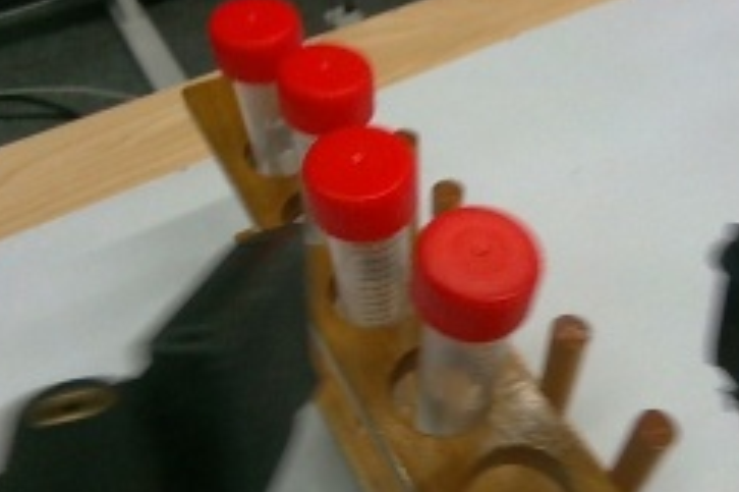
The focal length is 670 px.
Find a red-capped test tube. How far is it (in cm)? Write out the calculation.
Location: (474, 249)
Edges: (422, 322), (520, 322)
Span in the image = 520 − 422 = 98 px
True span ≈ 1.6 cm
Depth = focal length × true span ÷ span in the image = 670 × 1.6 ÷ 98 = 10.9 cm
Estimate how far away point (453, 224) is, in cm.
10.7
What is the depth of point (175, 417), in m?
0.070
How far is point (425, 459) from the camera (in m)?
0.131
